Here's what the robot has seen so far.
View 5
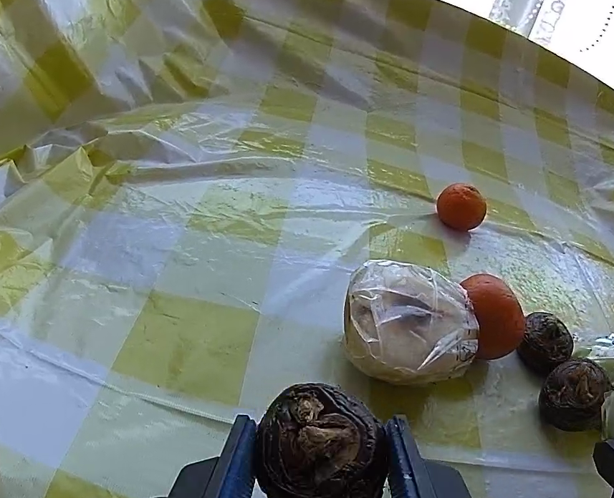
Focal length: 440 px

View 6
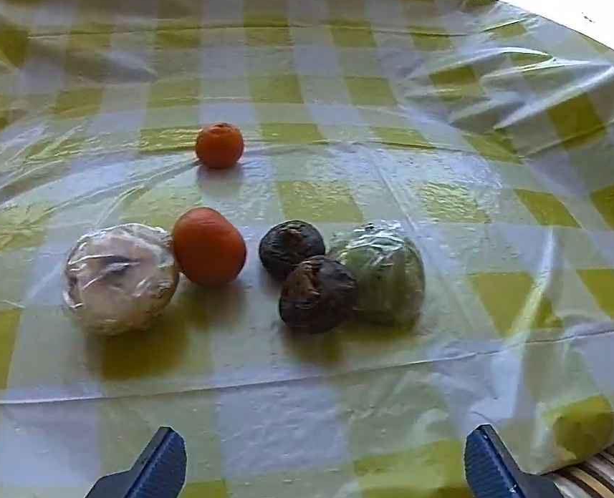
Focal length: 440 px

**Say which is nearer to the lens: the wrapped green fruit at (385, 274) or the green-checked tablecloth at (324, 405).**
green-checked tablecloth

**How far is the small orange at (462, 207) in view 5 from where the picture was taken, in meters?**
0.317

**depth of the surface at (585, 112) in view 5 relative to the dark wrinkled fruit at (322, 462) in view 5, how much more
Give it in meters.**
0.444

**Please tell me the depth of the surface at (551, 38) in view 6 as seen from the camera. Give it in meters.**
0.488

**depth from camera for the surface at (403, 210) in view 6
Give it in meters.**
0.332

